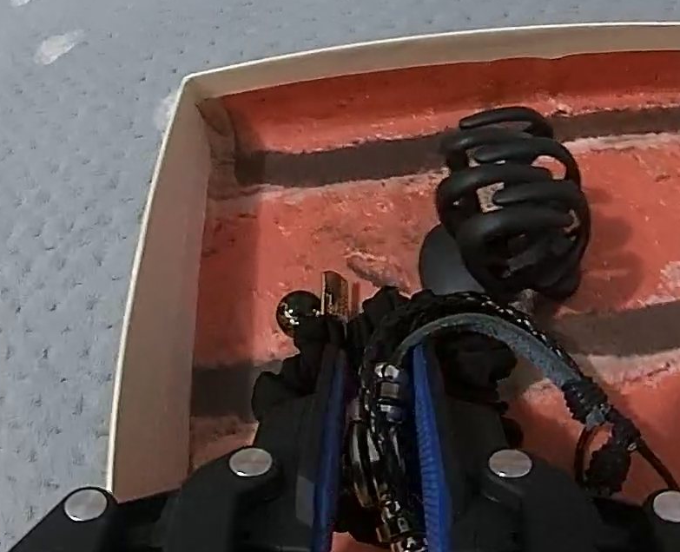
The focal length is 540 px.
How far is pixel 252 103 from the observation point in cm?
18.3

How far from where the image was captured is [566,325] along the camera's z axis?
0.140 meters

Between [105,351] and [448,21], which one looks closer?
[105,351]

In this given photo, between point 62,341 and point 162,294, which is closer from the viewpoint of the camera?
point 162,294

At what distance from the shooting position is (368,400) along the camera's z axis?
4.34 inches

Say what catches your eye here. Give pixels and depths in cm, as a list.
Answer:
- shallow white box [154,231]: 14.3 cm

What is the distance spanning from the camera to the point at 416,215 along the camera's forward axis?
0.550ft

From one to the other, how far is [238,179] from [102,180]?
0.067 m

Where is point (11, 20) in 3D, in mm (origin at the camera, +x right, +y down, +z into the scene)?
(-270, -197, 338)

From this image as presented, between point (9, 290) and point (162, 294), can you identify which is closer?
point (162, 294)

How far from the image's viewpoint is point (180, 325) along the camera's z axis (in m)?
0.148

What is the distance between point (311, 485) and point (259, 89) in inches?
5.63

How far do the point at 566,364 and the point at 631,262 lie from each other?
0.173ft

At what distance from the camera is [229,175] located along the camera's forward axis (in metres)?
0.189

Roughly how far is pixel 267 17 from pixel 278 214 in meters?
0.140

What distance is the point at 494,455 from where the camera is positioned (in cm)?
7.8

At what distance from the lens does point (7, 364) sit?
16.5 cm

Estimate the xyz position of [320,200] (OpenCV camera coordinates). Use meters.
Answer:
(-0.007, -0.025, 0.177)
